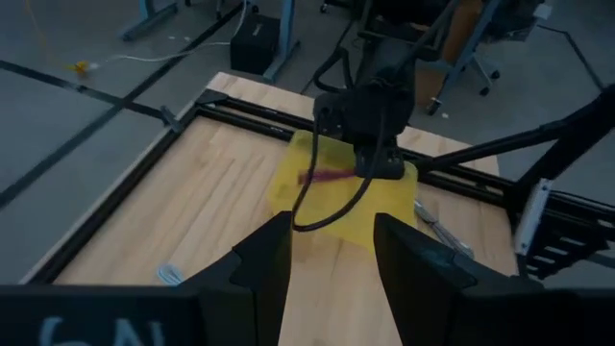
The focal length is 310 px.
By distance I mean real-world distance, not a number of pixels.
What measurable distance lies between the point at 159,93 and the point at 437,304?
2.369 metres

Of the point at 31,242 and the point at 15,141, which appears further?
the point at 15,141

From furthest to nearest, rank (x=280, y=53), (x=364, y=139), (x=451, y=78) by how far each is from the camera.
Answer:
(x=280, y=53) → (x=451, y=78) → (x=364, y=139)

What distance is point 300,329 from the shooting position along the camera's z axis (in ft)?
1.506

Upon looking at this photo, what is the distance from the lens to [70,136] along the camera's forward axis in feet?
5.748

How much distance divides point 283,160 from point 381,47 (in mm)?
379

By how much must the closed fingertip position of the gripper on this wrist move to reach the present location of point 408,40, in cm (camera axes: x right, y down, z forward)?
(8.9, -15.4, 19.9)

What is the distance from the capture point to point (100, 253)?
0.489m

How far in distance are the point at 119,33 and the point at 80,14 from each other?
1.492 feet

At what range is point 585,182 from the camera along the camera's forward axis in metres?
2.105

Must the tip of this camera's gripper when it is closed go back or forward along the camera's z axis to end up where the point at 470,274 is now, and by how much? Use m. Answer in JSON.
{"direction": "back", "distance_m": 0.045}

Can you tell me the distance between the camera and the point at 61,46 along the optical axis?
2.295 meters

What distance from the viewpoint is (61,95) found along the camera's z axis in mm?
1955

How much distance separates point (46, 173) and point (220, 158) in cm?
148.0

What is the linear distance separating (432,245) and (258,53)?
2433 millimetres

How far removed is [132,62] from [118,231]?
223.7cm

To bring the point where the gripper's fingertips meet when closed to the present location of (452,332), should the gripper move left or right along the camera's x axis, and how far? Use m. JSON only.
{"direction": "right", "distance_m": 0.018}

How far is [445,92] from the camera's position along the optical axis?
228.1 centimetres

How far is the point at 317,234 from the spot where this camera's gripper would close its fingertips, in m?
0.467

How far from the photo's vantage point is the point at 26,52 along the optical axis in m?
2.187

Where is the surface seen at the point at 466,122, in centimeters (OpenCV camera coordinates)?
(119.1, -40.6, 234.9)

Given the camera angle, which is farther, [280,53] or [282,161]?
[280,53]

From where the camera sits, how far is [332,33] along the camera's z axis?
10.032 feet

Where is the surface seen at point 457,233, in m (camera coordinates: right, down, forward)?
(0.295, 0.113, 0.615)

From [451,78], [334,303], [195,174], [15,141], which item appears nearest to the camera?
[334,303]

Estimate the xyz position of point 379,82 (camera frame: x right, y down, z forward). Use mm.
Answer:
(66, -89, 294)

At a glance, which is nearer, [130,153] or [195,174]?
[195,174]
